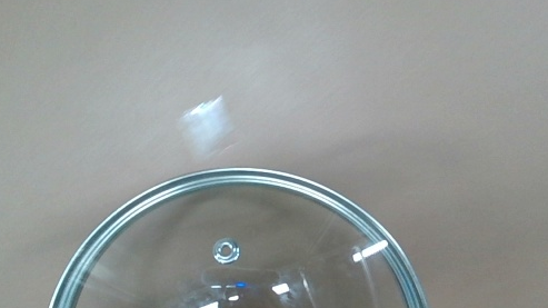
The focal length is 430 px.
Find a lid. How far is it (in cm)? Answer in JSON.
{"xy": [250, 251], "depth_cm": 26.4}
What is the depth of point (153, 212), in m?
0.26
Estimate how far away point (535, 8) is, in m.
0.26
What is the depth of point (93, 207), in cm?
26.3
